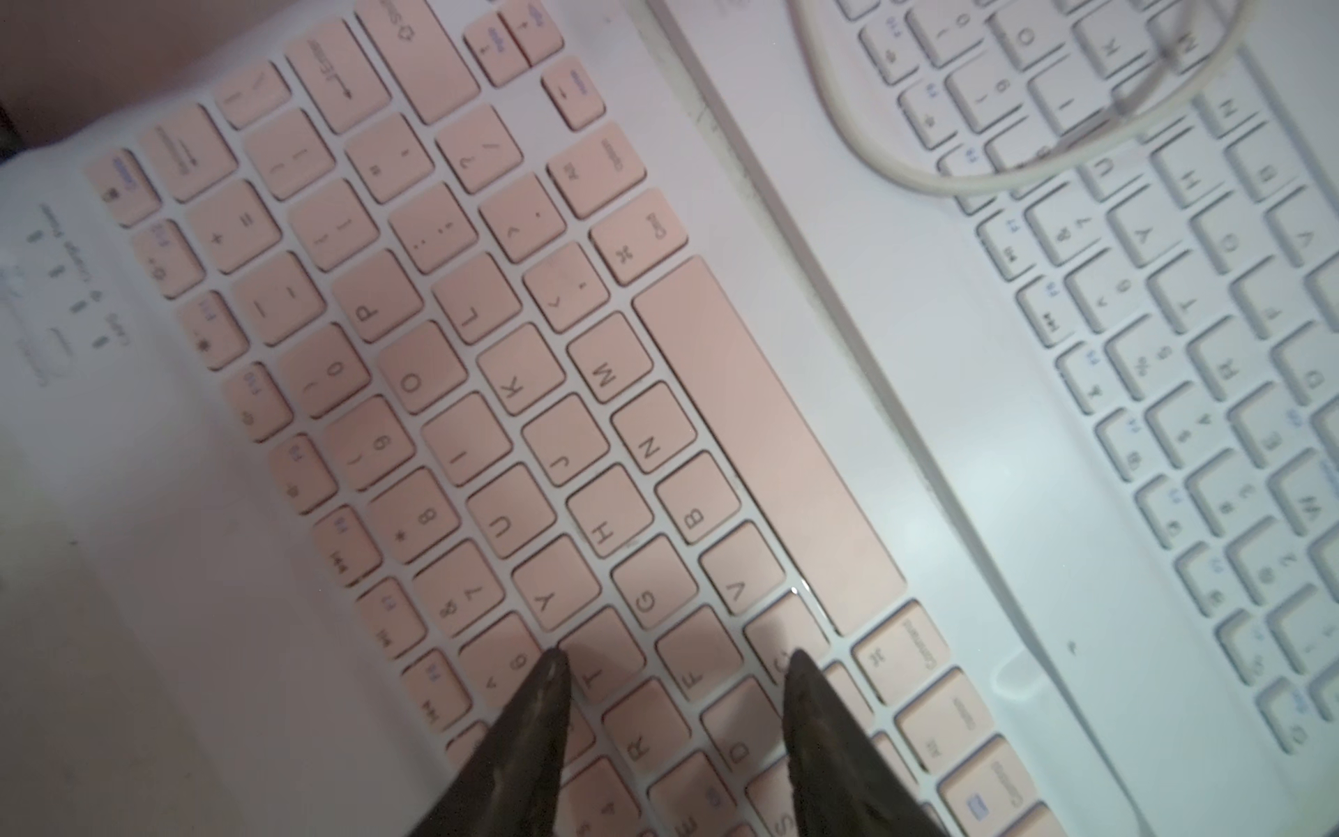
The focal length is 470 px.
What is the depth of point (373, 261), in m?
0.097
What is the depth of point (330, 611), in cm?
9.3
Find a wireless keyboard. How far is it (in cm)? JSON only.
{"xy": [508, 363], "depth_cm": 9.7}
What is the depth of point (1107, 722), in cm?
9.9
